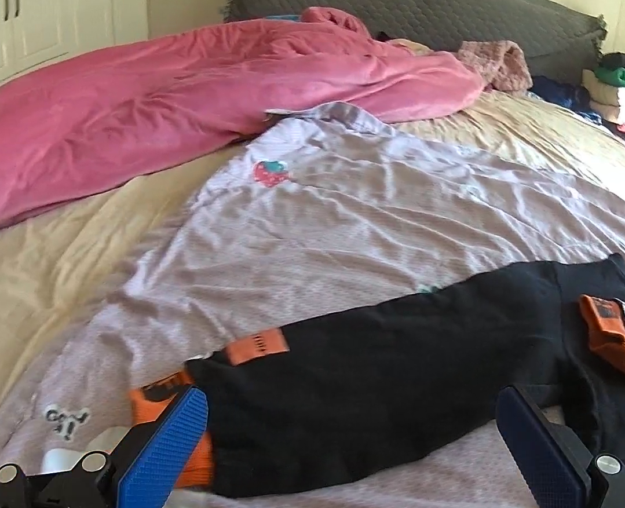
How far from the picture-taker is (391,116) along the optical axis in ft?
2.46

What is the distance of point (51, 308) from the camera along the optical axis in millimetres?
298

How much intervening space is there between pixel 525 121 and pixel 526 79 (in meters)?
0.61

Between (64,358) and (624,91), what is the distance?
6.780 ft

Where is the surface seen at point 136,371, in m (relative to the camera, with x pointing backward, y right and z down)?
(-0.240, -0.137, 0.085)

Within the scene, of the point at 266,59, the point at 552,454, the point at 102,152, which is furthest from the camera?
the point at 266,59

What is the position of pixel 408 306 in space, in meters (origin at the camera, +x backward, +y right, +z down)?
(-0.282, 0.078, 0.043)

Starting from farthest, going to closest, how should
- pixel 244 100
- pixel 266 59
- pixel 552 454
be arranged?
pixel 266 59 > pixel 244 100 > pixel 552 454

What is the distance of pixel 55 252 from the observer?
1.234 ft

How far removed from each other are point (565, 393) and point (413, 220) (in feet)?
0.81

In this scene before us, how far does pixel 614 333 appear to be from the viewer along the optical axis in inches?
8.54

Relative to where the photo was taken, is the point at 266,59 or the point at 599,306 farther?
the point at 266,59

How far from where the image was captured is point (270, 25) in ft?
2.91

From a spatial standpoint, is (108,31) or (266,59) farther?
(108,31)

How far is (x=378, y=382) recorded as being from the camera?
224 mm

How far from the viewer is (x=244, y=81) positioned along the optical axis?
2.065ft

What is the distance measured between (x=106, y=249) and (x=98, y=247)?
0.059 feet

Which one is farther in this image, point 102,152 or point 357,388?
point 102,152

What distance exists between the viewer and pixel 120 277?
328 mm

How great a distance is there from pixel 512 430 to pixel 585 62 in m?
2.23

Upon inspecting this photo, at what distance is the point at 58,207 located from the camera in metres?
0.47

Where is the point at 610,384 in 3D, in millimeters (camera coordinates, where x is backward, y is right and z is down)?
(-205, 247, 104)

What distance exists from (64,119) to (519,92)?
169.3cm
